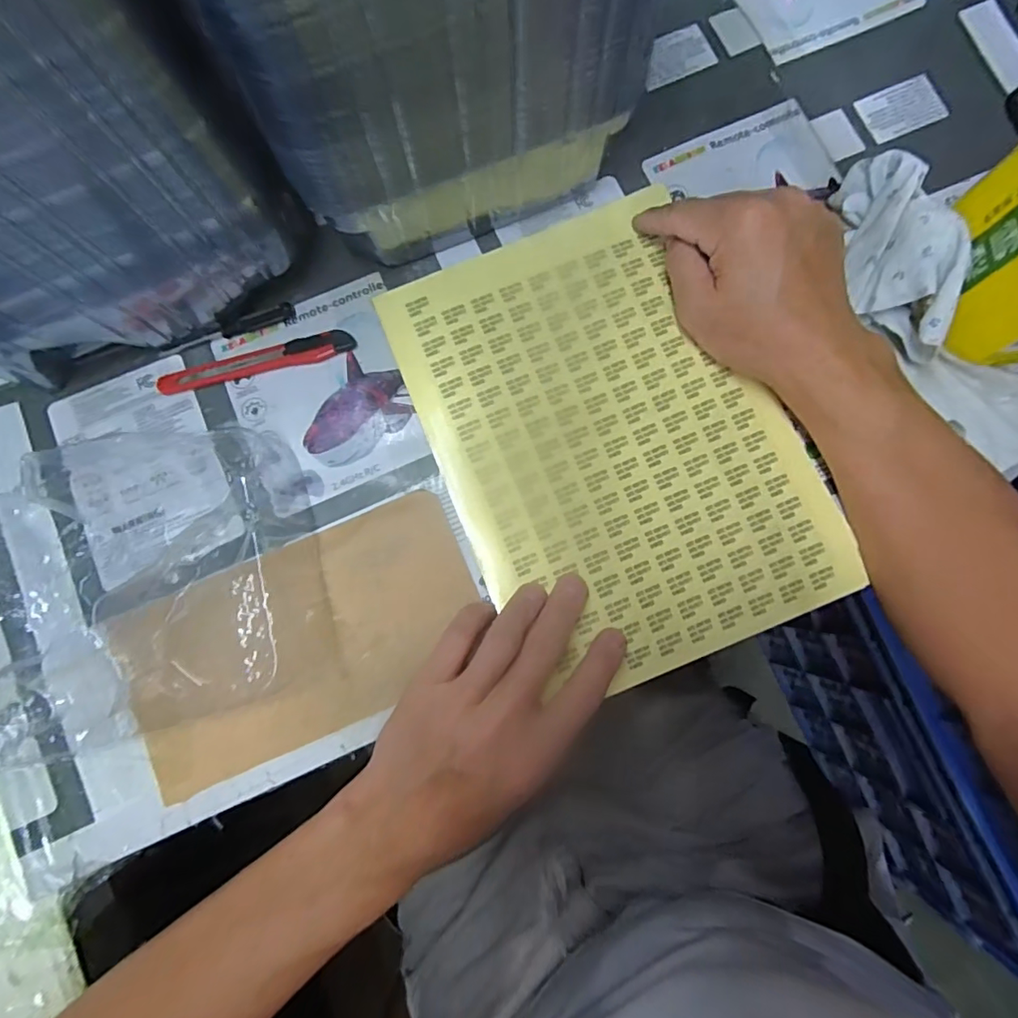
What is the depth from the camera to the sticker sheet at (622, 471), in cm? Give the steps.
Opposite edges: (534, 235), (709, 656)
Physical size parallel to the image plane ~ 28.2 cm
Apparent size = sqrt((709 - 534)**2 + (656 - 235)**2) = 456 px
Focal length ~ 520 px
Distance from the camera = focal length * physical size / apparent size = 520 * 28.2 / 456 = 32.2 cm
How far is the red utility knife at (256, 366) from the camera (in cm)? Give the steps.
Opposite edges: (156, 388), (354, 339)
Physical size parallel to the image plane ~ 13.0 cm
Apparent size = sqrt((354 - 156)**2 + (388 - 339)**2) = 204 px
Distance from the camera = focal length * physical size / apparent size = 520 * 13.0 / 204 = 33.1 cm
